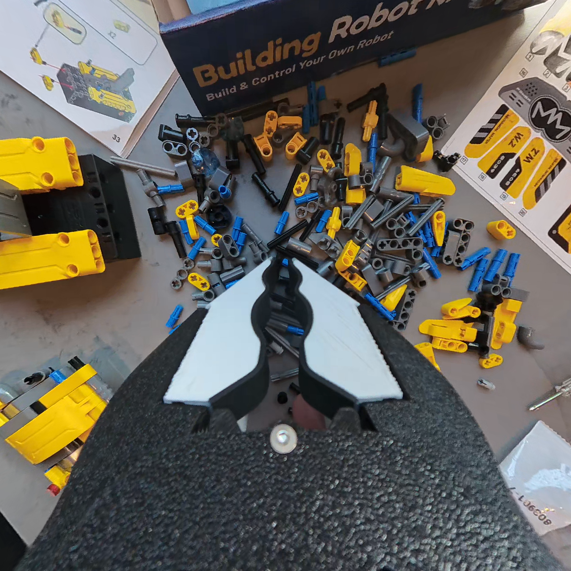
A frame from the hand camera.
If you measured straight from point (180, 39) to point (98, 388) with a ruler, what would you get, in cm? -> 18.3 centimeters
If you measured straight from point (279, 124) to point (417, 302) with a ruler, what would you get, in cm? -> 15.3 centimeters
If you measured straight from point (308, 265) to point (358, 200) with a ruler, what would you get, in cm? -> 5.3 centimeters
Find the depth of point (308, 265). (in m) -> 0.164 meters
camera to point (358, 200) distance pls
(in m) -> 0.156 meters
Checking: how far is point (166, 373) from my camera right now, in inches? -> 2.8 inches
